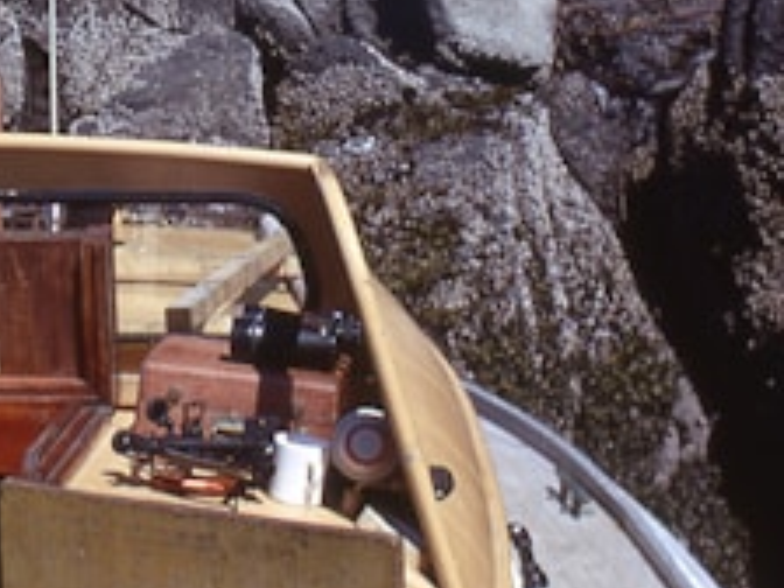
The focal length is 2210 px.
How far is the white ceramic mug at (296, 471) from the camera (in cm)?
365.6
